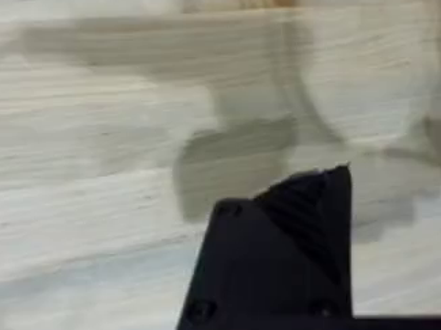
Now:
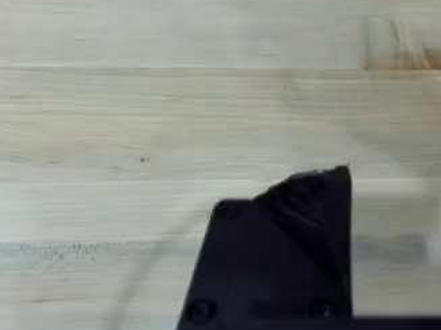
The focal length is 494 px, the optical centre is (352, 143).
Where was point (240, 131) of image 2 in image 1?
[5, 120]
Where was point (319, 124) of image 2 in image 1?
[128, 97]
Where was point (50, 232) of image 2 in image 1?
out of view
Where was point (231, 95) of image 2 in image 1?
out of view
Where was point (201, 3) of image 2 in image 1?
out of view
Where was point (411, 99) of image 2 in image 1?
[254, 51]
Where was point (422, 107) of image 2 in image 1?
[269, 61]
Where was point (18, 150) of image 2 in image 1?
out of view
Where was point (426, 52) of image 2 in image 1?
out of view
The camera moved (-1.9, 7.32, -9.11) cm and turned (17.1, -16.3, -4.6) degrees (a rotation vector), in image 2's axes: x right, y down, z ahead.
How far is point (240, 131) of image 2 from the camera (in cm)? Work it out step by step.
Match in image 1: (5, 120)
Lens distortion: small
Without the rotation = (5, 120) rotated by (-17.1, 16.3, 4.6) degrees = (176, 244)
Parallax in y = 244 - 131 = 113 px
Pixels from centre = 244 - 143 = 101 px
Depth = (focal length · move down - pixels from centre · move ahead) / parallax = (494 · 7.32 - 101 · (-9.11)) / 113 = (3616.08 - (-920.11)) / 113 = 4536.19 / 113 = 40.1 cm
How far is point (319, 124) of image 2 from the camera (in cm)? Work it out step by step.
Match in image 1: (128, 97)
Lens distortion: small
Without the rotation = (128, 97) rotated by (-17.1, 16.3, 4.6) degrees = (279, 233)
Parallax in y = 233 - 124 = 109 px
Pixels from centre = 233 - 143 = 90 px
Depth = (focal length · move down - pixels from centre · move ahead) / parallax = (494 · 7.32 - 90 · (-9.11)) / 109 = (3616.08 - (-819.9)) / 109 = 4435.98 / 109 = 40.7 cm
